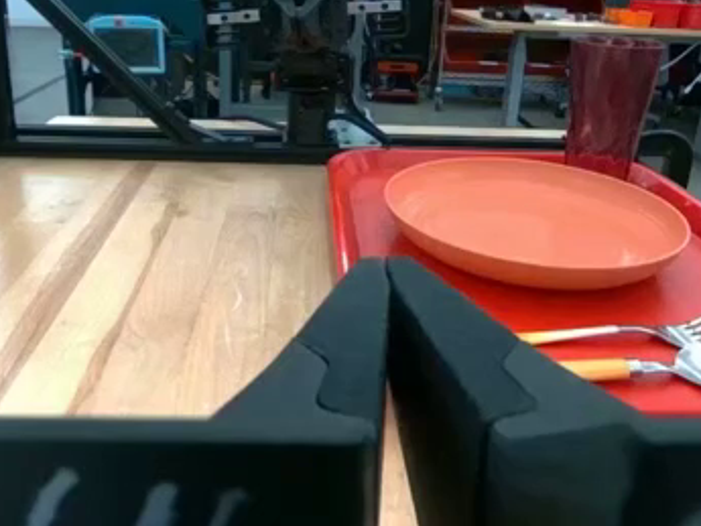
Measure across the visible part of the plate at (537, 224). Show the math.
Actual span: about 22.7 cm
Edges: (389, 207), (688, 242)
Apparent span = sqrt((688 - 389)^2 + (242 - 207)^2) = 301 px
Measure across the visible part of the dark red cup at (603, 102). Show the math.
Actual span: about 7.2 cm
Edges: (569, 96), (645, 111)
Apparent span = sqrt((645 - 569)^2 + (111 - 96)^2) = 77 px
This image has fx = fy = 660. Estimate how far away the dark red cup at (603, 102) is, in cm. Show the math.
Distance = focal length * actual span / apparent span = 660 * 7.2 / 77 = 61.7 cm
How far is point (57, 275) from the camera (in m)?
0.479
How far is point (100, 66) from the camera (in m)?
0.711
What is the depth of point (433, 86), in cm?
423.9
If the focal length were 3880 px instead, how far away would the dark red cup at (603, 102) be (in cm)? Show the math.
Distance = focal length * actual span / apparent span = 3880 * 7.2 / 77 = 362.8 cm
